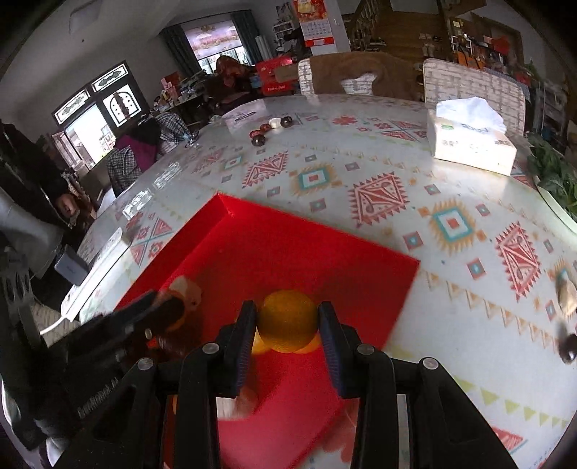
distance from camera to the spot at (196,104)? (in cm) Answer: 288.1 centimetres
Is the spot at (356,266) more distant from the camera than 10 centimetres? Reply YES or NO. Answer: YES
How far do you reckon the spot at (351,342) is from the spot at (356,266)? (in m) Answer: 0.108 metres
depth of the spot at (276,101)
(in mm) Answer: 634 millimetres
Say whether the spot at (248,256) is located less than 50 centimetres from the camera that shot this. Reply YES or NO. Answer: YES
